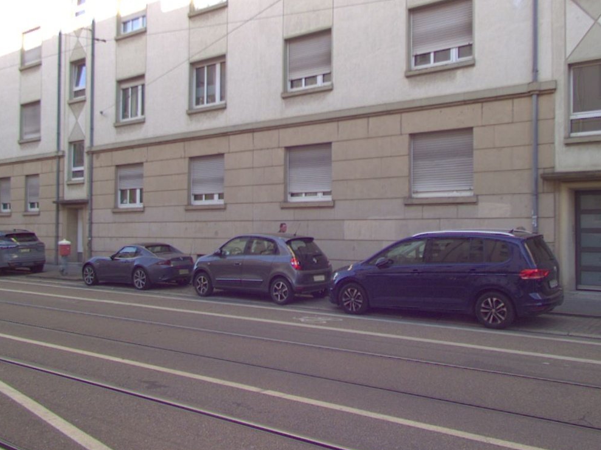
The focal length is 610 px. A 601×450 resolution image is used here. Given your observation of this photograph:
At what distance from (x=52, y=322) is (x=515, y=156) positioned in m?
10.5

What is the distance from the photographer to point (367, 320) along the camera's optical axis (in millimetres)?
11189

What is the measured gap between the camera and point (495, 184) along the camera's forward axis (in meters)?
14.4

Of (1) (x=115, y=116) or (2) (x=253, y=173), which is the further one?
(1) (x=115, y=116)

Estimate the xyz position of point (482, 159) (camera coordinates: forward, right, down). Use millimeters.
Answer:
(14588, 4328, -1522)

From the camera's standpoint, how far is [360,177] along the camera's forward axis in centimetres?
1657

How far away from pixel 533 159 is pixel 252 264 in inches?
266

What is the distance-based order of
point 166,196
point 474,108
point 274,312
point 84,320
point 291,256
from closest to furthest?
point 84,320 → point 274,312 → point 291,256 → point 474,108 → point 166,196

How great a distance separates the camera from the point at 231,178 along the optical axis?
63.6 feet

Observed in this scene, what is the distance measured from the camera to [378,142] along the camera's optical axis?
640 inches

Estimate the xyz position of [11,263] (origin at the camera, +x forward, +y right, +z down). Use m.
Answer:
(20.80, -10.05, 1.29)

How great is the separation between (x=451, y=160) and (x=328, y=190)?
373 centimetres

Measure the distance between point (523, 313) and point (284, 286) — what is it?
16.5 feet

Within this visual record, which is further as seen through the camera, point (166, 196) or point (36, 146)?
point (36, 146)

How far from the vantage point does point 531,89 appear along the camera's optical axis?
13.8 metres

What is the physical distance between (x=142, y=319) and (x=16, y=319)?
2.11 m

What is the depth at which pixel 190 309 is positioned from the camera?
479 inches

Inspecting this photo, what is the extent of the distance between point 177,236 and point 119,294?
5.40 meters

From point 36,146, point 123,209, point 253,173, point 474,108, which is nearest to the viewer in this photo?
point 474,108

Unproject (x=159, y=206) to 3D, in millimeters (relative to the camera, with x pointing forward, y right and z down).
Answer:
(21508, -5034, -649)

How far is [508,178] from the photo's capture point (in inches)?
561

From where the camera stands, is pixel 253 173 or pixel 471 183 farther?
pixel 253 173

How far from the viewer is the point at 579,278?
13.8 m
